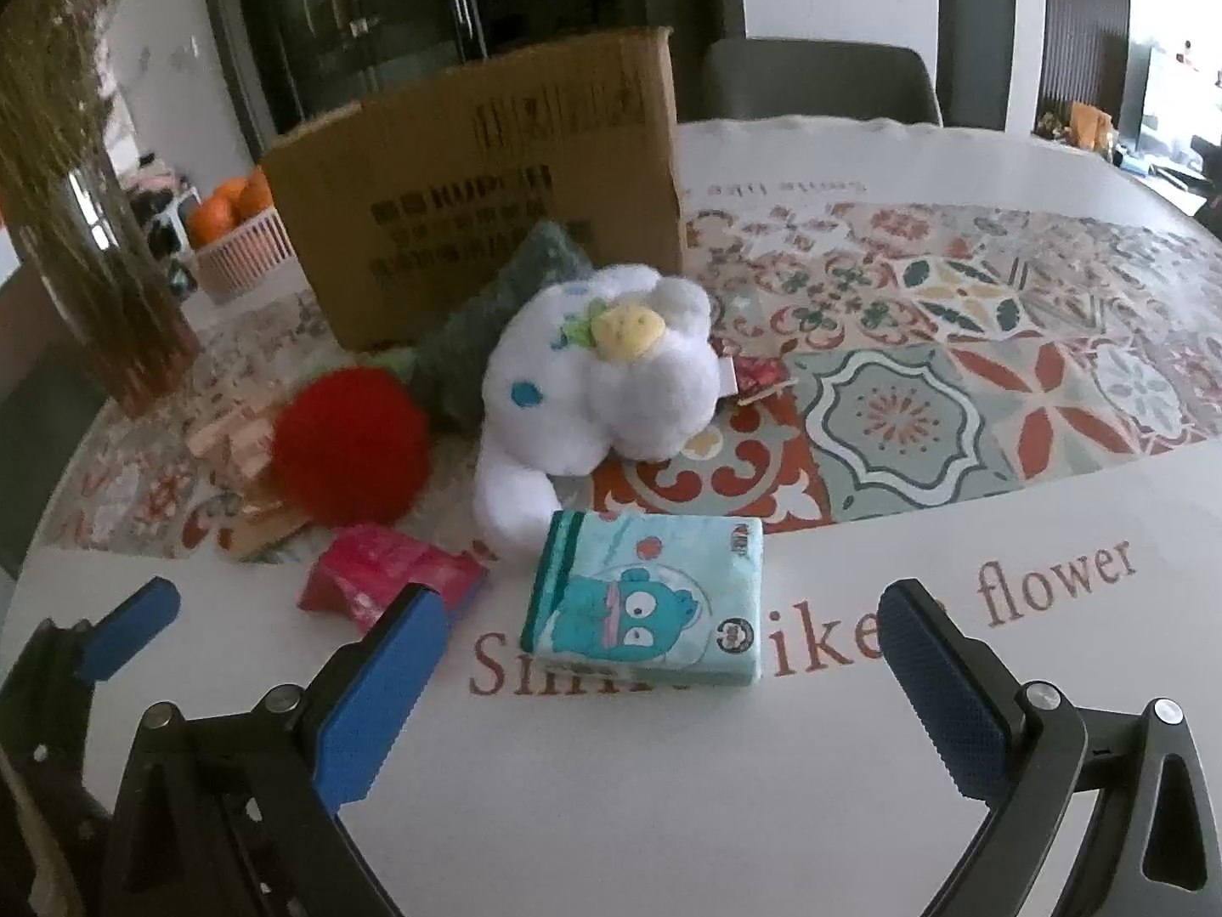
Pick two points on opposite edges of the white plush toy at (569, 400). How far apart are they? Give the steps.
Actual span ≈ 10.7 cm
Endpoints: (477, 468), (708, 300)
Apparent span = √((708 - 477)² + (468 - 300)²) = 286 px
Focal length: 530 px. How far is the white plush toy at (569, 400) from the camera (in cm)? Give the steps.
Distance = focal length × actual span / apparent span = 530 × 10.7 / 286 = 19.8 cm
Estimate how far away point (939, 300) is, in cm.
28.3
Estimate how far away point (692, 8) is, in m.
1.197
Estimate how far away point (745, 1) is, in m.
1.017
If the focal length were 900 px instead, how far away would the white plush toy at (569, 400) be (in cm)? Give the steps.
Distance = focal length × actual span / apparent span = 900 × 10.7 / 286 = 33.7 cm
